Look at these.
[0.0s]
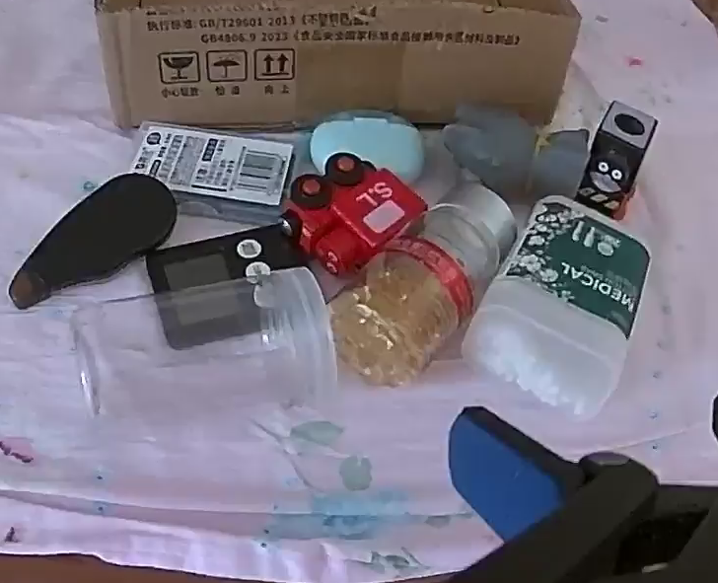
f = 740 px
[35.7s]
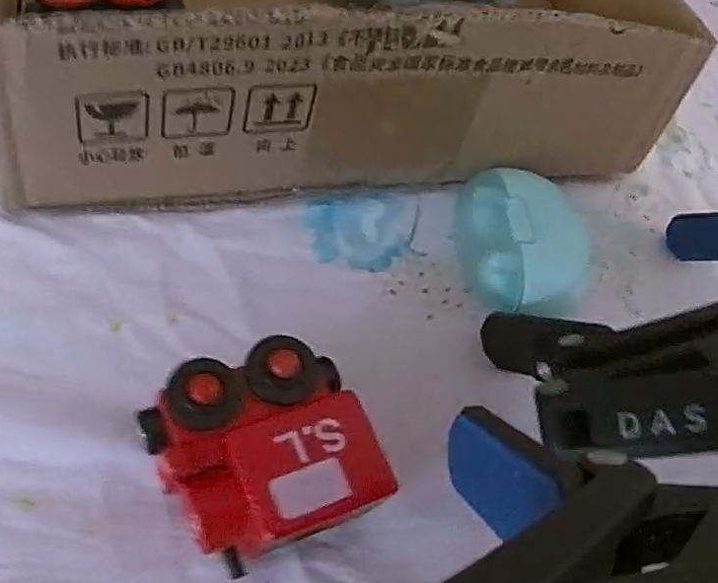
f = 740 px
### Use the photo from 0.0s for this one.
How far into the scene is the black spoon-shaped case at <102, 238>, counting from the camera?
The camera is 12.0 in from the black spoon-shaped case at <102, 238>.

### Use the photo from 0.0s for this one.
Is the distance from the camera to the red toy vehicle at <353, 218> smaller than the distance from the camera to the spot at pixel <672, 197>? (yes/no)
Yes

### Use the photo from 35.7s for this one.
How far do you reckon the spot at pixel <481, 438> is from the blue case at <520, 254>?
Estimated: 4.4 in.

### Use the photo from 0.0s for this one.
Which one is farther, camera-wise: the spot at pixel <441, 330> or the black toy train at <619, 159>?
That would be the black toy train at <619, 159>.

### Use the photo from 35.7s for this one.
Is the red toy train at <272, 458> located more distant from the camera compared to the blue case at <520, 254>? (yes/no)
No

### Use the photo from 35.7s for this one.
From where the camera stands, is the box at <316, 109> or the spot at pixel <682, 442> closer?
Closer: the spot at pixel <682, 442>

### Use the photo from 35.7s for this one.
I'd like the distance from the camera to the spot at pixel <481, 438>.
Somewhere near 5.1 in.

